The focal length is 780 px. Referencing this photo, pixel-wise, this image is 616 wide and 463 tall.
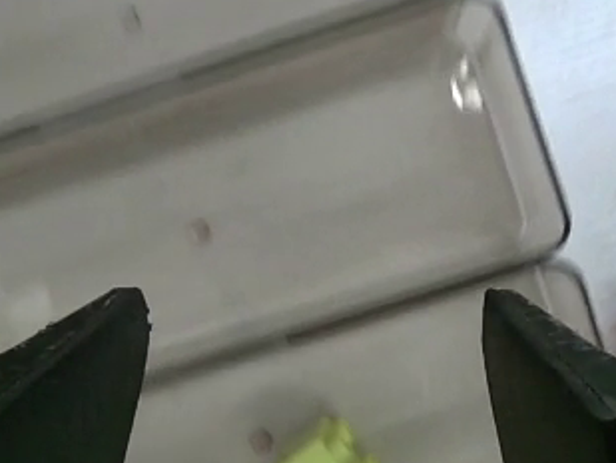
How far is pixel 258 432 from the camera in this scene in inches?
11.11

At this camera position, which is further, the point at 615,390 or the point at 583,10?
the point at 583,10

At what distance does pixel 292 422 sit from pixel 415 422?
0.044 meters

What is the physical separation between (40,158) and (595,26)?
204 millimetres

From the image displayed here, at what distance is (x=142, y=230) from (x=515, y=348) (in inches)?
7.48

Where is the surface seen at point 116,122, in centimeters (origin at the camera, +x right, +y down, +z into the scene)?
(-6.9, -3.9, 28.4)

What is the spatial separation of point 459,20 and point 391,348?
0.388 feet

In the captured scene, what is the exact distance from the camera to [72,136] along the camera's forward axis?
28.6 centimetres

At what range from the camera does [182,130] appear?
28.2cm

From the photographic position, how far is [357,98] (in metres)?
0.276

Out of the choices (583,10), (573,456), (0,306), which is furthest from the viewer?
(0,306)

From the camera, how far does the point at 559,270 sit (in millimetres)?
271

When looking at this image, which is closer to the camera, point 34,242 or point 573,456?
point 573,456

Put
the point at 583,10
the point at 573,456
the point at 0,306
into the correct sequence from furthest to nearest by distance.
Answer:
the point at 0,306 → the point at 583,10 → the point at 573,456

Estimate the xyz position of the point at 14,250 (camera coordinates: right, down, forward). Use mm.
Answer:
(-107, 7, 289)

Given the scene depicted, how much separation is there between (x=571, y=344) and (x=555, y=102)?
0.591 feet

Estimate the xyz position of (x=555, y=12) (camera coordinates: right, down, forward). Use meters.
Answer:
(0.087, -0.077, 0.270)

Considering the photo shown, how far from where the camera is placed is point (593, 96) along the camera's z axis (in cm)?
26.9

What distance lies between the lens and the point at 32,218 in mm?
288

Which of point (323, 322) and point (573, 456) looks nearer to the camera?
point (573, 456)

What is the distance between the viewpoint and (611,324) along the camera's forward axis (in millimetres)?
271

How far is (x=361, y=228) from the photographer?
27.7cm

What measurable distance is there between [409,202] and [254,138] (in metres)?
0.060
